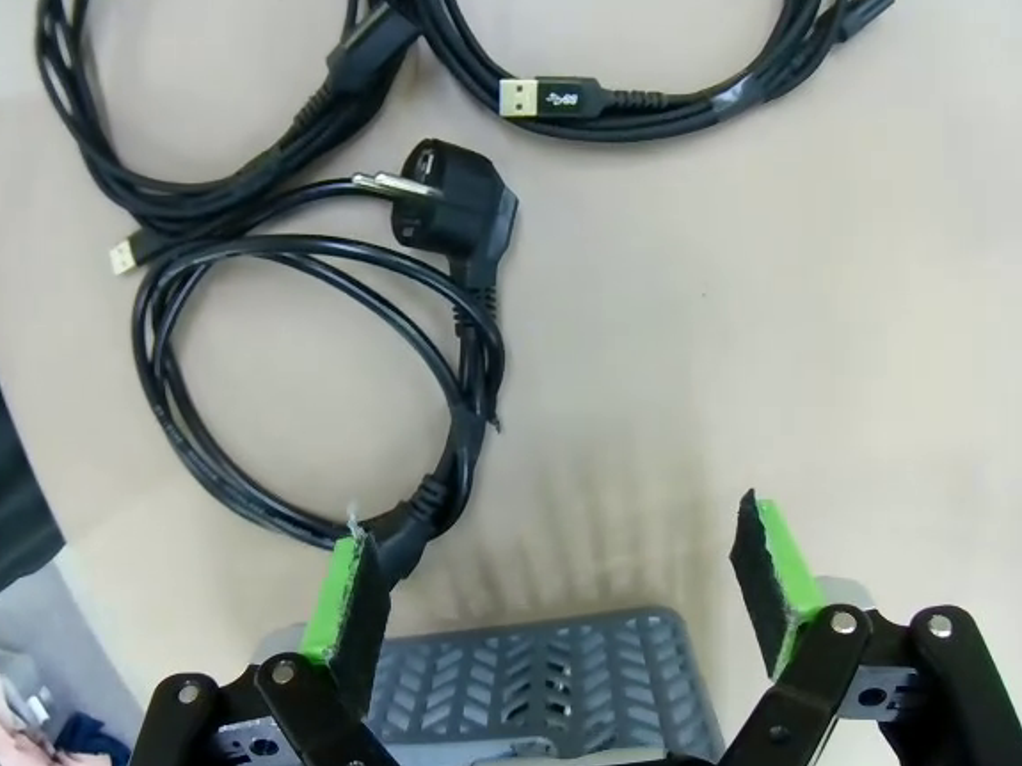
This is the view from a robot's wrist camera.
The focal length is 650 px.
### 2 centimeters: is the plug @ <463, 219> wider than that?
yes

